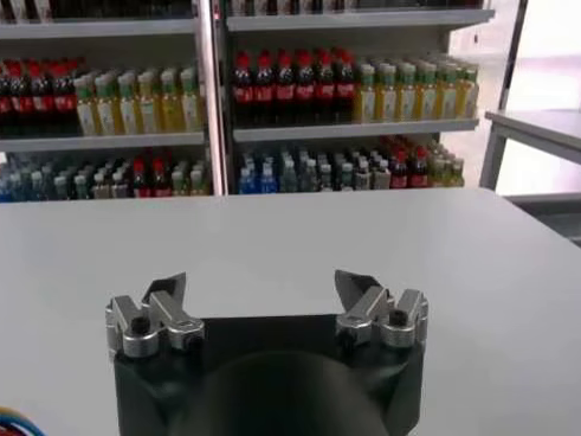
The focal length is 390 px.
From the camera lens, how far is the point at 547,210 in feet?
7.610

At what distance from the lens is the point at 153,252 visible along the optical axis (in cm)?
46.3

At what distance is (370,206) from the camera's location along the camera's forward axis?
1.931 ft

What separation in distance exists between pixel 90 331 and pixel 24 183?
1.324 m

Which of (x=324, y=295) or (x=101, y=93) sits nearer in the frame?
(x=324, y=295)

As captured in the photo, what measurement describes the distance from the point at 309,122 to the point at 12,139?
40.77 inches

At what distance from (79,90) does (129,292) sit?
1.173 meters

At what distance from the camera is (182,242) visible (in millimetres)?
488

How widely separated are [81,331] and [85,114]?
1.201 m

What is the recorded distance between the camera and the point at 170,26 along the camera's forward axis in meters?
1.244

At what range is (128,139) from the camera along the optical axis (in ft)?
4.383

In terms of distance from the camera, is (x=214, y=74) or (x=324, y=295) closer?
(x=324, y=295)

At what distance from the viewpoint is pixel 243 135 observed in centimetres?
135.9

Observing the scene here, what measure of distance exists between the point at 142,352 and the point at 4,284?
35.0 centimetres

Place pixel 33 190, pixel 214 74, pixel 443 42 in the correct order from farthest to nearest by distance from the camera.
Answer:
pixel 443 42 → pixel 33 190 → pixel 214 74

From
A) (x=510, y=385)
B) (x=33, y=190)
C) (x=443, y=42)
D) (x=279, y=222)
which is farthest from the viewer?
(x=443, y=42)

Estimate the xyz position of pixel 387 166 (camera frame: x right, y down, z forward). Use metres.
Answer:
(0.360, -0.191, 1.486)

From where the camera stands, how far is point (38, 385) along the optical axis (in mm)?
284

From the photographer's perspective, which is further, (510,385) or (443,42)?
(443,42)

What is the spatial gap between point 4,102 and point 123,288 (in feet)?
4.188

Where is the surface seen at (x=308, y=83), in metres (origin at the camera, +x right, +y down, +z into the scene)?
(0.060, -0.461, 1.358)

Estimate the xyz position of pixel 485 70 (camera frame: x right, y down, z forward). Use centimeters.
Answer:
(68.9, -52.0, 142.1)

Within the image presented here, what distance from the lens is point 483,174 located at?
1.354m
